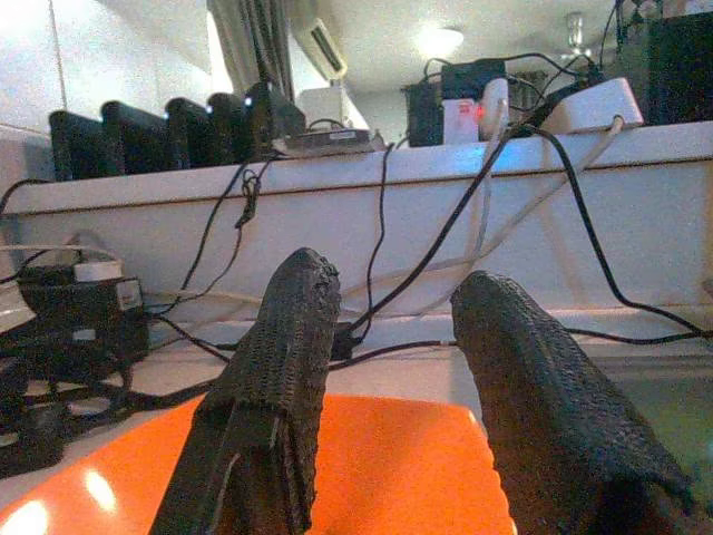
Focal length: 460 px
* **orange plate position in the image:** 380,469
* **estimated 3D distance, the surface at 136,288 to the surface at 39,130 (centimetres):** 34.6
